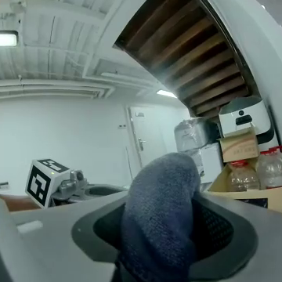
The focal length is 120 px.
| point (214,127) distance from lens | 61.1 inches |
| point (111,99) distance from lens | 113.9 inches |
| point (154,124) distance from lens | 134.6 inches |
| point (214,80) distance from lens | 61.7 inches |
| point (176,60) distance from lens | 62.6 inches |
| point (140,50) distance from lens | 62.5 inches |
